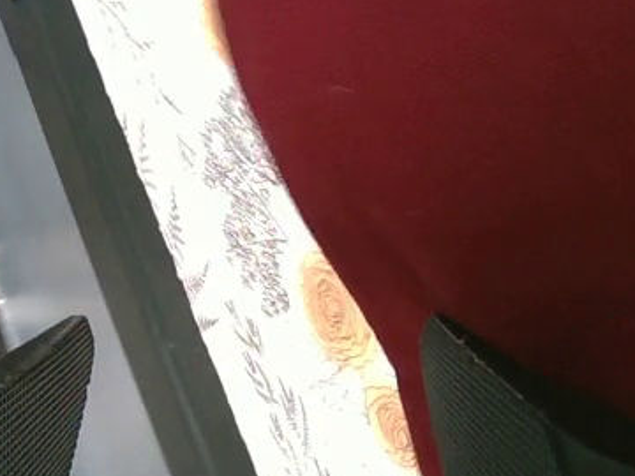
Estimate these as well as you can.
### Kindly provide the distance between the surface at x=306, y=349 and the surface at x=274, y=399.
1.6 in

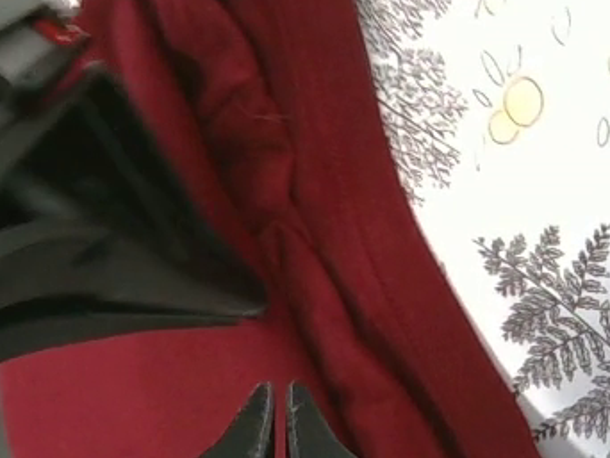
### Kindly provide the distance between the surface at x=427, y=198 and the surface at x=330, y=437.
3.7 in

